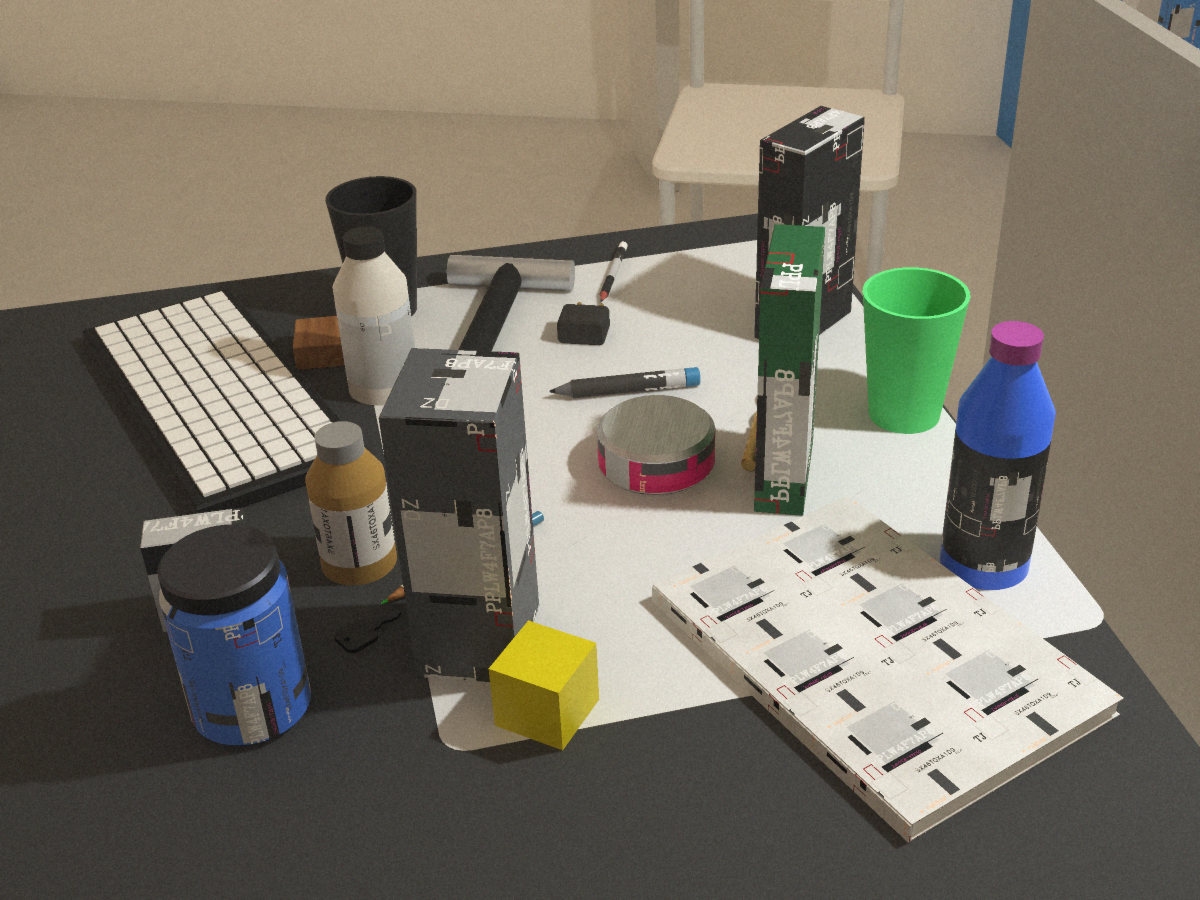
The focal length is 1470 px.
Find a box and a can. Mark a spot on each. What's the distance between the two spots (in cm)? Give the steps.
Box: at (788, 367), depth ≈ 94.7 cm
Can: at (656, 444), depth ≈ 102.9 cm
Offset in the image plane ≈ 9.6 cm
Depth offset = 102.9 − 94.7 = 8.2 cm
Distance = √(offset in the image plane² + depth offset²) = √(9.6² + 8.2²) = 12.6 cm
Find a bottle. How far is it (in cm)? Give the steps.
Position in the image: (372, 316)
Opposite edges: (338, 320), (409, 310)
Size in the image = √((409 − 338)² + (320 − 310)²) = 72 px
Physical size ≈ 5.4 cm
Depth = focal length × physical size ÷ size in the image = 1470 × 5.4 ÷ 72 = 110.3 cm
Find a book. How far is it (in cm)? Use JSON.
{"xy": [885, 663], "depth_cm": 87.1}
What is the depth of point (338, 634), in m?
0.926
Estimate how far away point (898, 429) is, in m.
1.089
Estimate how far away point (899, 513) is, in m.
1.012
